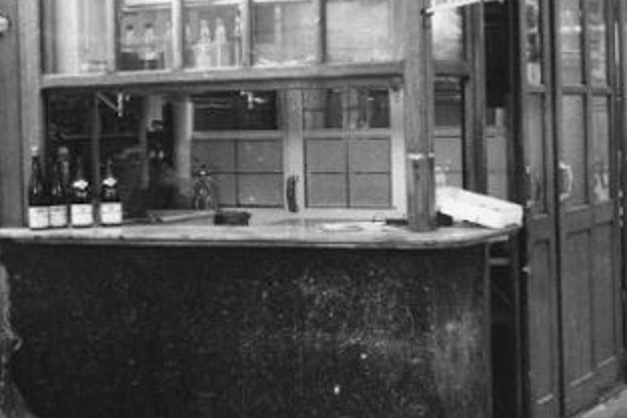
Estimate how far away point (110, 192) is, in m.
6.988
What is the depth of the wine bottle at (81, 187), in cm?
690.6
